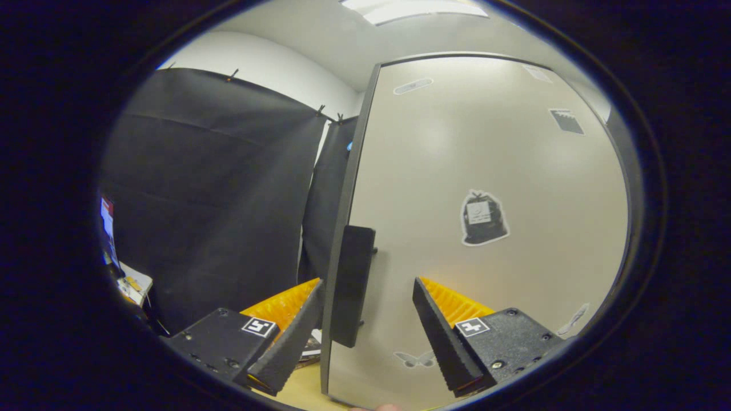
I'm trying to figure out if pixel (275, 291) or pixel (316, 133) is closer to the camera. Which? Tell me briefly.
I'd say pixel (275, 291).
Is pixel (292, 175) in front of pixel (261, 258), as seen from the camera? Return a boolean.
false
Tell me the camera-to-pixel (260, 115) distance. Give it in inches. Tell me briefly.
Maybe 31.4 in.
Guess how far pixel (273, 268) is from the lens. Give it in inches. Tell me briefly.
About 31.2 in.
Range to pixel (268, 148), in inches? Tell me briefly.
It's roughly 32.7 in from the lens.
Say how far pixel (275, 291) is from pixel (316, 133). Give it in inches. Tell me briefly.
It's about 42.9 in.
